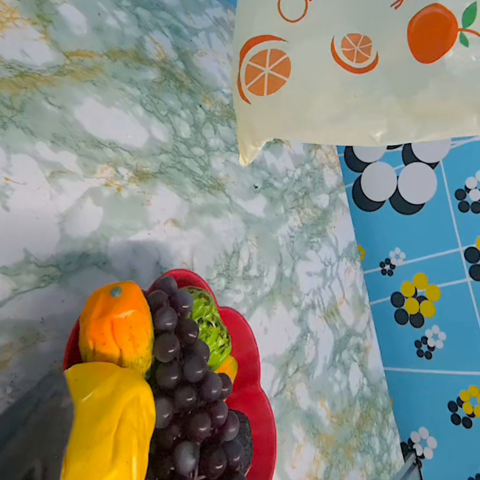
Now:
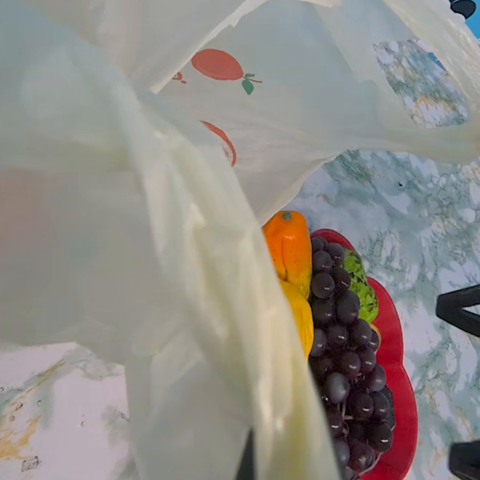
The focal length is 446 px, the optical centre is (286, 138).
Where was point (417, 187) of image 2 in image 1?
[273, 185]
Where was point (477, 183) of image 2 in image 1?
[330, 166]
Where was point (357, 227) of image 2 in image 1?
[212, 244]
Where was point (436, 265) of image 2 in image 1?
[294, 259]
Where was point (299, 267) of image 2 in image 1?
[136, 343]
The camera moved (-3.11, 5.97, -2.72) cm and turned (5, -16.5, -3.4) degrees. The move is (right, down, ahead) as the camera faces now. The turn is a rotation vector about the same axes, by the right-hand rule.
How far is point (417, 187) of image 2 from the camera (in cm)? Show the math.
Same point in image 1: (273, 185)
Lens distortion: small
Corrected for the turn = (273, 185) rotated by (-5, 16.5, 3.4) degrees = (401, 230)
Disparity in y = 230 − 187 = 43 px
Pixels from centre = 230 − 138 = 92 px
Depth = (focal length × move down − pixels from centre × move ahead) / disparity = (446 × 5.97 − 92 × (-2.72)) / 43 = (2662.62 − (-250.24)) / 43 = 2912.86 / 43 = 67.7 cm
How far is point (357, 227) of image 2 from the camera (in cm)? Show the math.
Same point in image 1: (212, 244)
Lens distortion: small, but non-square pixels can throw off triangulation
Estimated depth ≈ 54.0 cm
